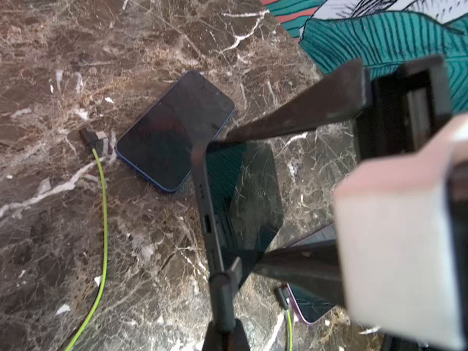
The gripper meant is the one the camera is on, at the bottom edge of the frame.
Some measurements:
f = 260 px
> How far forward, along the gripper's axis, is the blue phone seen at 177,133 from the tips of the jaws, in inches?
8.1
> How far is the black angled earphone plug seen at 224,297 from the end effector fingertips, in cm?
2.4
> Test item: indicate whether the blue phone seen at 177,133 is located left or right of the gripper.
left
